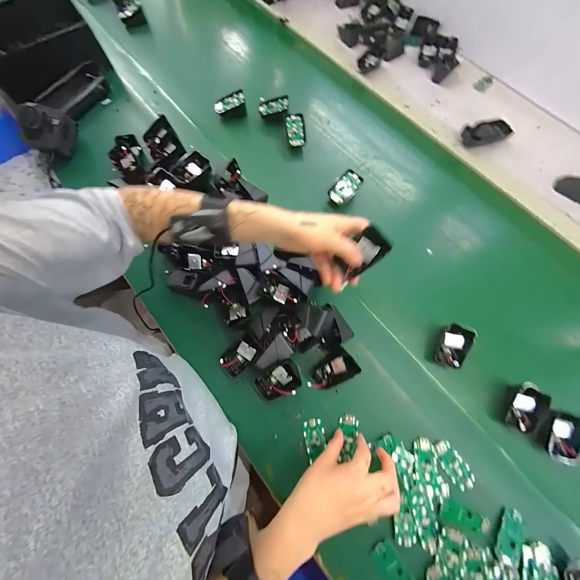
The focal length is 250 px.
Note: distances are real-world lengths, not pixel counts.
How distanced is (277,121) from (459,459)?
71.4 cm

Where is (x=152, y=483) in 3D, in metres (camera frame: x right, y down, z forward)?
(-0.111, 0.156, 0.201)

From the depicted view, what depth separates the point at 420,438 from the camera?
376 mm

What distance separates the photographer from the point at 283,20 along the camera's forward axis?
0.69 m

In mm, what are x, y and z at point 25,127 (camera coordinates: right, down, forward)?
(-521, -319, 490)

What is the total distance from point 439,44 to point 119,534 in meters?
1.05

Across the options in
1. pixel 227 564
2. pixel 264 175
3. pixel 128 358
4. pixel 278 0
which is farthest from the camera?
pixel 278 0

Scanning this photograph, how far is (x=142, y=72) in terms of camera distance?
2.068 feet

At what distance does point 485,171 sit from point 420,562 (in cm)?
71.8

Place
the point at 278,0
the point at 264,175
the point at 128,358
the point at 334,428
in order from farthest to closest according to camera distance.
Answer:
1. the point at 278,0
2. the point at 264,175
3. the point at 334,428
4. the point at 128,358

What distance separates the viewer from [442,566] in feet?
1.08

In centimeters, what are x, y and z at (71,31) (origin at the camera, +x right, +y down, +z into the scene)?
(-49.5, -58.7, 56.4)

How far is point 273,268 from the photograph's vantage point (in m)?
0.42

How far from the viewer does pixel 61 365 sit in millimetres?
192

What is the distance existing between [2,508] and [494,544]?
525 mm

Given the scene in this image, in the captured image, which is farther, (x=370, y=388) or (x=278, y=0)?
(x=278, y=0)

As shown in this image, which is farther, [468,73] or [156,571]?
[468,73]

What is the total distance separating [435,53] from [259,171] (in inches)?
21.82

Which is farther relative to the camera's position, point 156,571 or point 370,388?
point 370,388

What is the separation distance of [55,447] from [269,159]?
0.60 m

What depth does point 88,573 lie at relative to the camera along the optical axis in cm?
14.5

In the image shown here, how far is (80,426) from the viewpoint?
0.18 meters

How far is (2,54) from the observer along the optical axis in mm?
572
